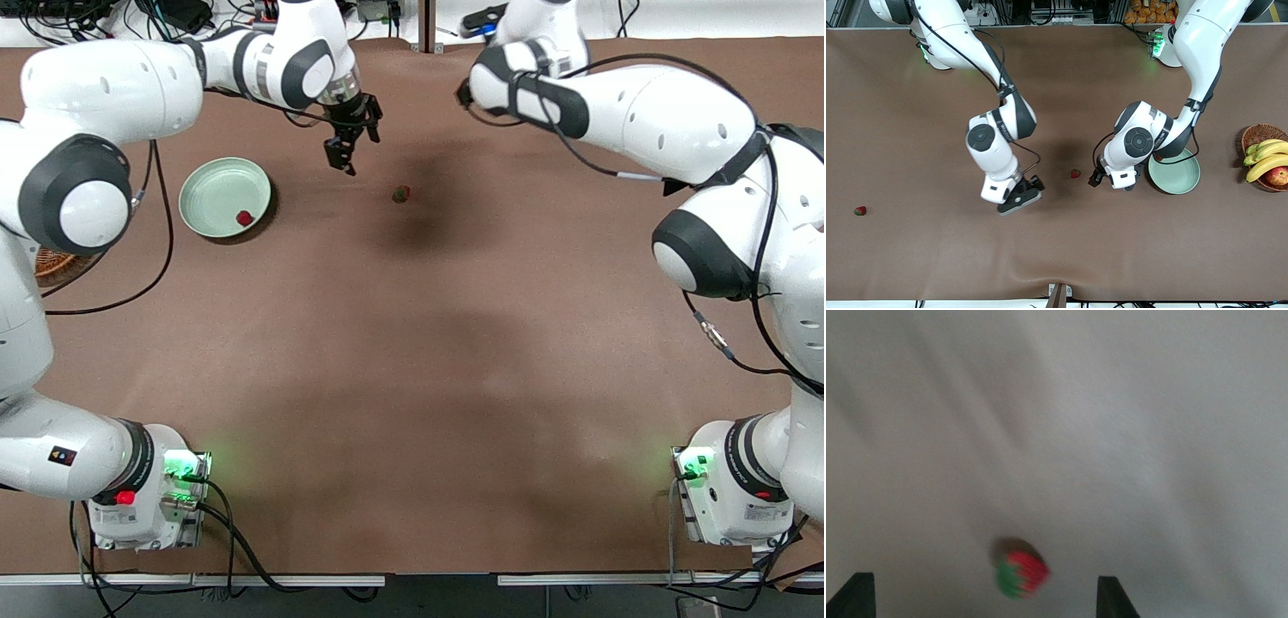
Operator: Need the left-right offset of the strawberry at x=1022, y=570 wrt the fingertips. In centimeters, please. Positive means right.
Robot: +1.8
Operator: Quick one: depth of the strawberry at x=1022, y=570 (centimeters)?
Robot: 26.0
